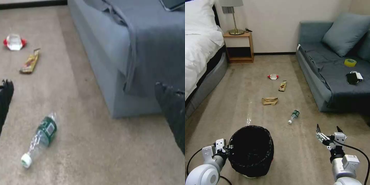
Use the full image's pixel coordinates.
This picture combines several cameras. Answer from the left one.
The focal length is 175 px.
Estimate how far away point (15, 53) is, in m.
1.151
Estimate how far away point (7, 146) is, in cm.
64.2
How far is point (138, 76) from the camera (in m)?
0.554
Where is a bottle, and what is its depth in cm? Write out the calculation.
Pixel: (40, 139)
Opposite edges: (26, 168), (55, 115)
Size in pixels = √((55 - 26)² + (168 - 115)²) = 60 px
Real size ≈ 22.1 cm
Depth = focal length · real size / size in pixels = 175 · 22.1 / 60 = 64.5 cm
